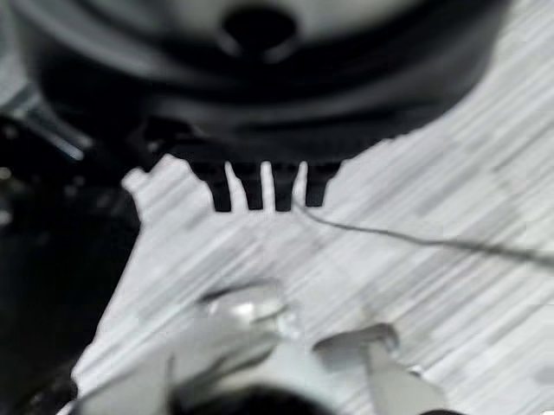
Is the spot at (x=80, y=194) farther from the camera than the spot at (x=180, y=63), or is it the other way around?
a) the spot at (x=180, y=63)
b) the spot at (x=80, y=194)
b
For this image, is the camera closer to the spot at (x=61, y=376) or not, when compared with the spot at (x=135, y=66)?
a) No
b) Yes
a
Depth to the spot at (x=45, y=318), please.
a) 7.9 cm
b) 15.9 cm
a
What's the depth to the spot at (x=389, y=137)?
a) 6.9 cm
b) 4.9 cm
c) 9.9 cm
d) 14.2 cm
a
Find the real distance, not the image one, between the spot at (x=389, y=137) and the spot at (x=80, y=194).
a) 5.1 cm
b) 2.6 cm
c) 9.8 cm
c
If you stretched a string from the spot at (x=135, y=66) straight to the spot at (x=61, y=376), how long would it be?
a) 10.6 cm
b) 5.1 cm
a
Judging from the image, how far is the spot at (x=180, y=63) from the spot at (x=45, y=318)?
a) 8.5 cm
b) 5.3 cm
a
